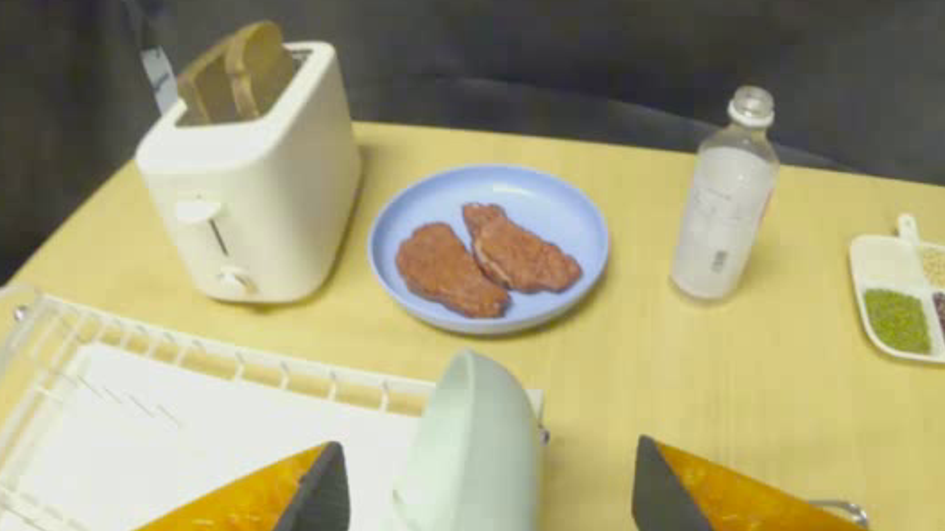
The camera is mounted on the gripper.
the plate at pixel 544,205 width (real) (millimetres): 197
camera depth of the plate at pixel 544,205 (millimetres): 529
